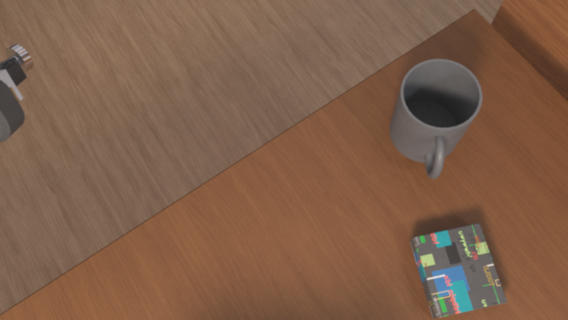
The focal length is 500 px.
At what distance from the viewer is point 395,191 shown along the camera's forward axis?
2.019ft

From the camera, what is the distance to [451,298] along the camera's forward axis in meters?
0.54

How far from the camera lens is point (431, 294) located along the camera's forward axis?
0.54 m

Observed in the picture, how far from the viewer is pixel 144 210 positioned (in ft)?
5.30

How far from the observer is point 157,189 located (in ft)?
5.37

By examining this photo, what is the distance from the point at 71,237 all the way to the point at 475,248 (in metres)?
1.38

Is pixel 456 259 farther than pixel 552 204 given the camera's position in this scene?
No

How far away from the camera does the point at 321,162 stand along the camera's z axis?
2.086ft

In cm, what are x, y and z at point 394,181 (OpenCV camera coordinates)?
(13.7, 2.6, 62.0)

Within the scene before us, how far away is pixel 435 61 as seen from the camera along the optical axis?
0.56 m

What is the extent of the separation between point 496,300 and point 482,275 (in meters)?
0.03

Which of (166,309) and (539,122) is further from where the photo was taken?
(539,122)

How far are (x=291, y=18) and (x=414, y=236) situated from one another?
1377mm

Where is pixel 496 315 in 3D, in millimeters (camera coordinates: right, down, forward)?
(236, 173, 558)

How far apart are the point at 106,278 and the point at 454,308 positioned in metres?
0.40

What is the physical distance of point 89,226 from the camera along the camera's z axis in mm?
1609

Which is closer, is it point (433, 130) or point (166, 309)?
point (433, 130)

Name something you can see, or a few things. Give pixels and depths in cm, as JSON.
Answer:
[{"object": "mug", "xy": [435, 106], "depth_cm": 64.6}, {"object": "box", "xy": [457, 270], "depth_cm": 55.1}]
